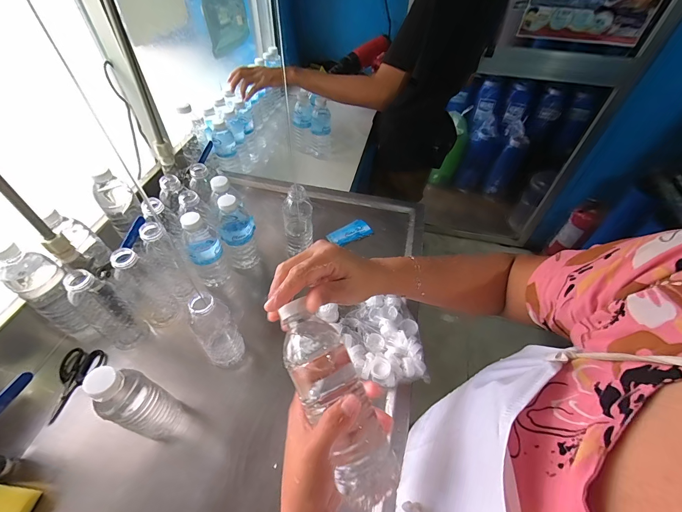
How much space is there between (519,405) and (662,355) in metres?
0.089

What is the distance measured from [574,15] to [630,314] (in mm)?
1311

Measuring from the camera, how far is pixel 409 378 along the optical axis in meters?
0.511

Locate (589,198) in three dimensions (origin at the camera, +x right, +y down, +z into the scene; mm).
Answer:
(1200, -279, 1518)

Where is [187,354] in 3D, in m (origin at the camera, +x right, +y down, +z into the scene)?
(-0.313, 0.200, 0.641)

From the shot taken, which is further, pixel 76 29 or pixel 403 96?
pixel 403 96

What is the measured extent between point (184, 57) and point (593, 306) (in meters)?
0.956

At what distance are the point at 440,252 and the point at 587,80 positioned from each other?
101.9 cm

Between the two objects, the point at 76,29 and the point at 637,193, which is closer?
the point at 76,29

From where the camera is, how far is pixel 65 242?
1.467 feet

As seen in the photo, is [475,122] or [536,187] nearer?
[536,187]

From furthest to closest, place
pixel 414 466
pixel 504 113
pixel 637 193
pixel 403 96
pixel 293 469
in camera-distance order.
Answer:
pixel 504 113, pixel 637 193, pixel 403 96, pixel 414 466, pixel 293 469

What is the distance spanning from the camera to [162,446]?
0.461 metres

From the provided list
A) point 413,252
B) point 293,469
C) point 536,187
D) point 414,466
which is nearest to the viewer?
point 293,469

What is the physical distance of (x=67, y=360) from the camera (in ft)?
1.690

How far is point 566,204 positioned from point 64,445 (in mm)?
2049

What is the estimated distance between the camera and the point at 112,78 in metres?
0.634

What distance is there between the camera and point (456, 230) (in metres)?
1.937

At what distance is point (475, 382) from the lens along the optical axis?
309 mm

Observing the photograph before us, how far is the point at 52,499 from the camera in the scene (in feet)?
1.373

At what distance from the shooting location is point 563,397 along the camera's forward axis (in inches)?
9.12

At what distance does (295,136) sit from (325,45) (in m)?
0.718

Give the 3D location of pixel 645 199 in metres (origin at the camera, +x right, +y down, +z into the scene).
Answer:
(1.213, -0.225, 1.253)
